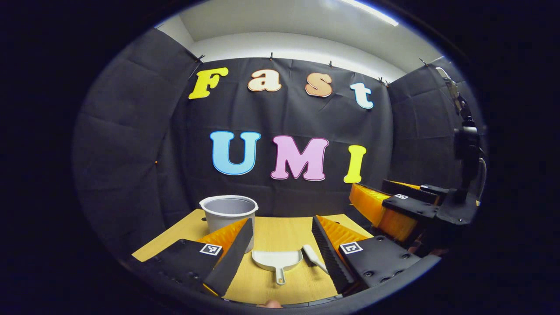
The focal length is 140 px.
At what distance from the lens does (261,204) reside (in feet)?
2.326

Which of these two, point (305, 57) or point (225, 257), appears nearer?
point (225, 257)

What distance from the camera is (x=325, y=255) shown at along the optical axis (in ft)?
0.249

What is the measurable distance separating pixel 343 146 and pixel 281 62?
26.97 inches

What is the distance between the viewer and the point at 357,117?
704 millimetres

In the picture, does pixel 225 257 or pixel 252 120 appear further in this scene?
pixel 252 120

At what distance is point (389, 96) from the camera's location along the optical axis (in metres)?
0.669

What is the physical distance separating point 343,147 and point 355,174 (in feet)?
0.631

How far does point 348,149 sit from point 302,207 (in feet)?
1.472

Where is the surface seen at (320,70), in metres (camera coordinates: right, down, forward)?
(0.255, -0.626, 0.664)

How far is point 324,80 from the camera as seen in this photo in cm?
67.0

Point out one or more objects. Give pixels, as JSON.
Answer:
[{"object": "small white dustpan", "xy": [276, 259]}, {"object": "grey-white garbage bin", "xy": [228, 212]}, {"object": "small white broom", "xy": [314, 257]}, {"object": "wooden desktop", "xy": [280, 232]}]

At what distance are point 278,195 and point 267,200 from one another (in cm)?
6.8

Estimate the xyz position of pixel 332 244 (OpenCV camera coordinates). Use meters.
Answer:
(0.037, 0.067, 0.076)

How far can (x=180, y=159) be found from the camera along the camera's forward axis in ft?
2.168

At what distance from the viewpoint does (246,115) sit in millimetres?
680

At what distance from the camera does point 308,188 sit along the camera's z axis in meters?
0.718
